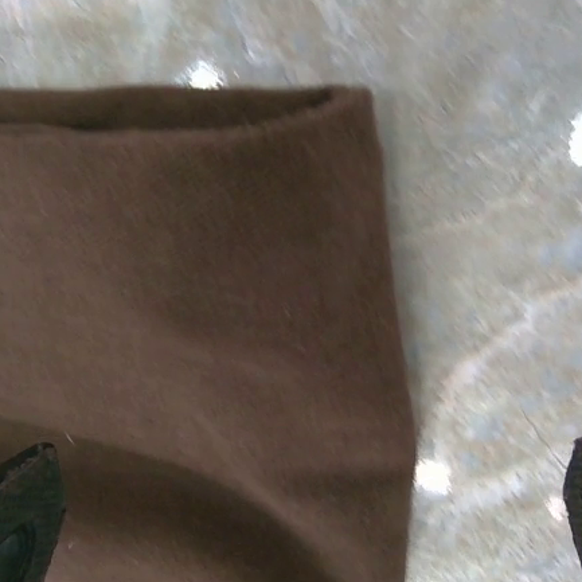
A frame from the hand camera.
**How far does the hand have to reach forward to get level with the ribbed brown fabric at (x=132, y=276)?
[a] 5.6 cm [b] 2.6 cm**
[a]

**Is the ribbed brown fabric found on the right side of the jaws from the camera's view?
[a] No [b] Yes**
[a]

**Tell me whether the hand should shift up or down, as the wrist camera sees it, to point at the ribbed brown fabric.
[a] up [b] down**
[a]

